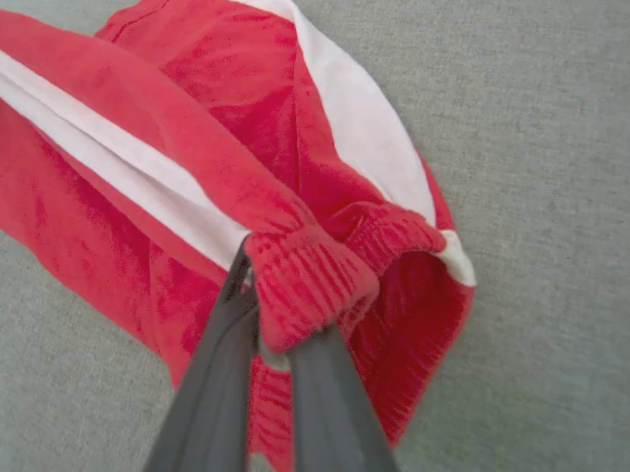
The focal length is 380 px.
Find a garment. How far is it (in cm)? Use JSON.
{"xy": [186, 132], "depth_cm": 12.2}
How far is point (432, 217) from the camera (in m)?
0.147
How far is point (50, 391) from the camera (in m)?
0.181
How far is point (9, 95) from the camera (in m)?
0.160
